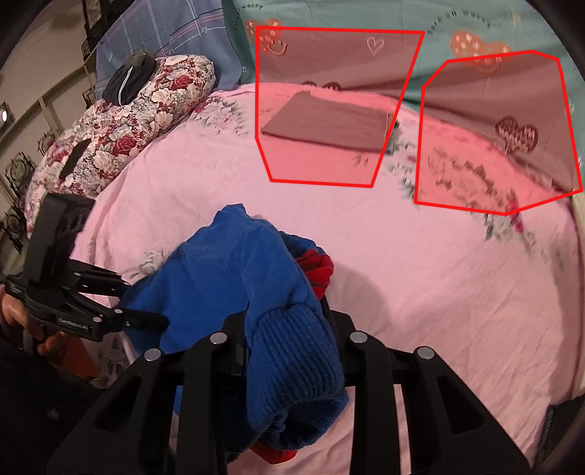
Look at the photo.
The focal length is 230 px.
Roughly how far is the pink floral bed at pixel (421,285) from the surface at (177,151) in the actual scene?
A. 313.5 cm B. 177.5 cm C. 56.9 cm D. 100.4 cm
C

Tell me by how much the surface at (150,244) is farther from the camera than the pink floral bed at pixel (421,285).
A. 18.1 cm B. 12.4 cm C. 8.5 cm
C

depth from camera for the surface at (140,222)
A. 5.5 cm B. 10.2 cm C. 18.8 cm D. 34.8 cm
D

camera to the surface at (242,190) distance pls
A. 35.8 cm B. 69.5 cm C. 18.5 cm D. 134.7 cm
A

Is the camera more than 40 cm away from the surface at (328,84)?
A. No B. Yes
B

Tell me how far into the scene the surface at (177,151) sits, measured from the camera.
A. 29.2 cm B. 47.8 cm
B

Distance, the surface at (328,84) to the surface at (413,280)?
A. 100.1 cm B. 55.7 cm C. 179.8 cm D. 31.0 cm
B

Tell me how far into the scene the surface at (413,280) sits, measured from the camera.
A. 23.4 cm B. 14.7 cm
A

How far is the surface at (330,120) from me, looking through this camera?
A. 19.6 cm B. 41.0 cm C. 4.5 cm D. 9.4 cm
B

